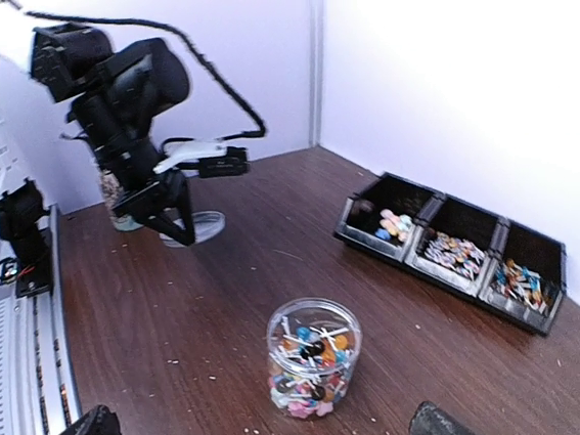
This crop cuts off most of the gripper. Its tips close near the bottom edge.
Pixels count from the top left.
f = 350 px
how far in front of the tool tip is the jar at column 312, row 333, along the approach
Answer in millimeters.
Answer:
215mm
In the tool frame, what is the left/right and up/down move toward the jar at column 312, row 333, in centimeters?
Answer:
right 5.3cm, then down 13.4cm
